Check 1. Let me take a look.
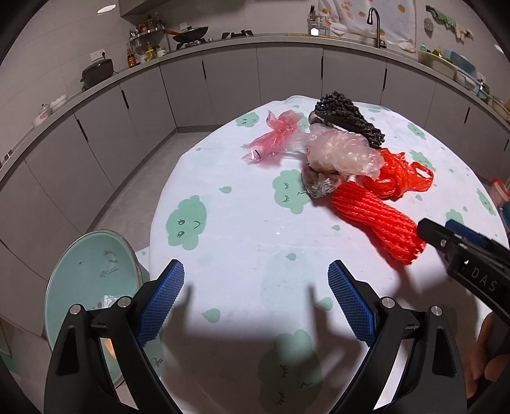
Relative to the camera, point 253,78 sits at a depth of 45.0 inches.
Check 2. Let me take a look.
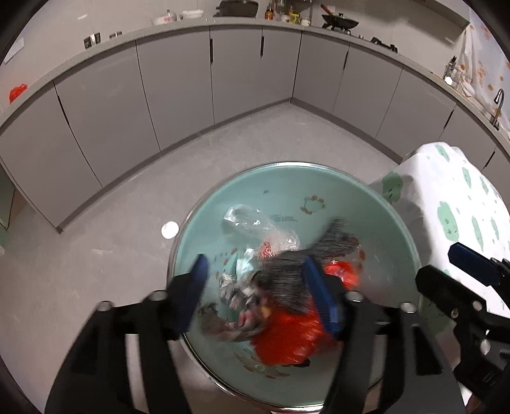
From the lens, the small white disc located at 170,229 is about 32.3 inches away.
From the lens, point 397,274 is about 6.0 inches away.
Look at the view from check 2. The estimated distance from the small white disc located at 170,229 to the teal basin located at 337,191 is 30.8 inches.
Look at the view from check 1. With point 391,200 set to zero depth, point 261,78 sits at 36.6 inches.
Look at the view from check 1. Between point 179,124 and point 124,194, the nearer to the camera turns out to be point 124,194.
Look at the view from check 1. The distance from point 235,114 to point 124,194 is 40.8 inches.
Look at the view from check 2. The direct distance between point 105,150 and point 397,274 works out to 43.2 inches.
